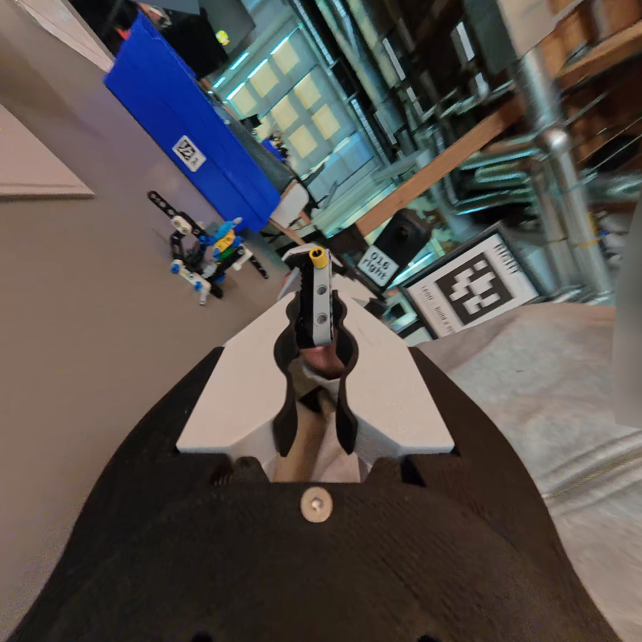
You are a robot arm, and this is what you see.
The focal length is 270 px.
From where this photo was taken, how far away is the blue bin at (187,139), in inches? Use a full sentence.
Answer: The camera is separated from the blue bin at (187,139) by 16.3 in.
What's the distance to the spot at (240,232) from the camera position, in inches? Use a full sentence.
Answer: From the viewpoint of this photo, the spot at (240,232) is 20.3 in away.
In this picture, how far from the camera is the spot at (564,294), in inches? Use a full sentence.
Answer: The spot at (564,294) appears at a camera distance of 106.5 in.
Give the depth of the table at (87,278) relative to the camera. Measure in inches. Use a full sentence.
Answer: The camera is separated from the table at (87,278) by 6.4 in.
Tell me the distance between the camera and the yellow pin at (318,257). Measure in inches. Use a full sentence.
Answer: From the lens, the yellow pin at (318,257) is about 5.2 in away.
